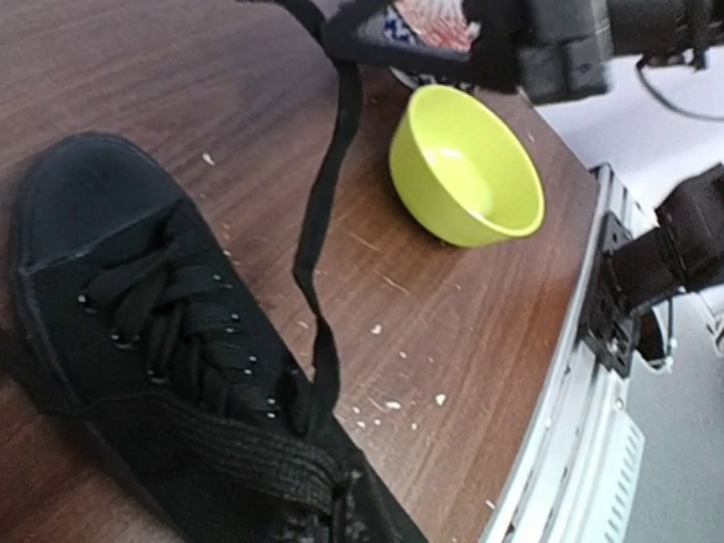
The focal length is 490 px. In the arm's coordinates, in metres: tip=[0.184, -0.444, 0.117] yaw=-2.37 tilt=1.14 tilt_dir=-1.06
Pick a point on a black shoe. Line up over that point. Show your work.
Black shoe: pixel (153, 348)
Where the gripper would land: (244, 487)
Error right in the image ≈ -0.032 m
Error up in the image ≈ 0.041 m
Image right, in the arm's axes = (cos(yaw), sin(yaw)) = (cos(-2.37), sin(-2.37)) = (-0.717, -0.697)
Image up, in the arm's axes = (-sin(yaw), cos(yaw)) = (0.697, -0.717)
Move = error right × image right + error up × image up = -0.032 × (-0.717, -0.697) + 0.041 × (0.697, -0.717) = (0.052, -0.007) m
Target = tip + move = (0.184, -0.444) + (0.052, -0.007) = (0.236, -0.451) m
Distance to move = √(0.052² + (-0.007)²) = 0.052 m
Lined up before moving (within 0.02 m)? 0.052 ≥ 0.02, so no
